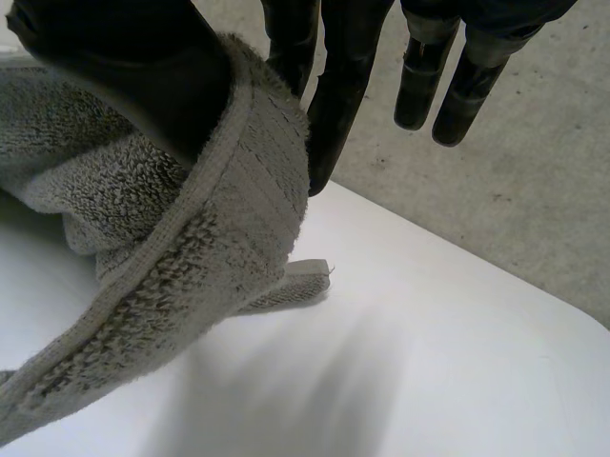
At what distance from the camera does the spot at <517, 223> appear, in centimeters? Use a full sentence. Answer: Along the camera's viewing axis, the spot at <517, 223> is 62.0 cm out.
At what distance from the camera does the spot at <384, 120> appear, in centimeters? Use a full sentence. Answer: Along the camera's viewing axis, the spot at <384, 120> is 67.1 cm out.
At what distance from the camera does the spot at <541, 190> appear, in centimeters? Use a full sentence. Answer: Along the camera's viewing axis, the spot at <541, 190> is 59.3 cm out.
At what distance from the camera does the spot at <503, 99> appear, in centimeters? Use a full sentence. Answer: Along the camera's viewing axis, the spot at <503, 99> is 58.4 cm out.
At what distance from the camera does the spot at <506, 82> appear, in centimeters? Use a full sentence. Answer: Along the camera's viewing axis, the spot at <506, 82> is 57.7 cm out.
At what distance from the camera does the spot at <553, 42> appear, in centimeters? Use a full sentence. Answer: Along the camera's viewing axis, the spot at <553, 42> is 54.1 cm out.
